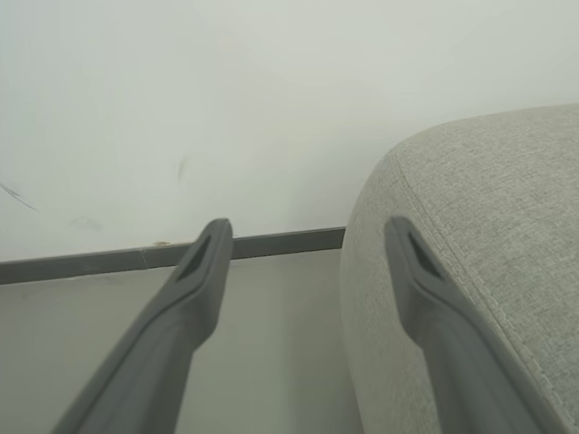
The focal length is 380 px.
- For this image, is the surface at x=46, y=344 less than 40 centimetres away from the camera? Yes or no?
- No.
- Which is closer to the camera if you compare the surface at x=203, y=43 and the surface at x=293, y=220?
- The surface at x=203, y=43.
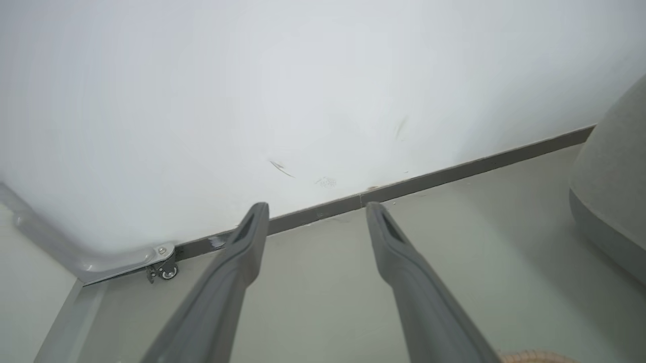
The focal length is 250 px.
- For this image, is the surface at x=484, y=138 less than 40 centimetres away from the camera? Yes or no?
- No.
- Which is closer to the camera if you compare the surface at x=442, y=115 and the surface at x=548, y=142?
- The surface at x=442, y=115.
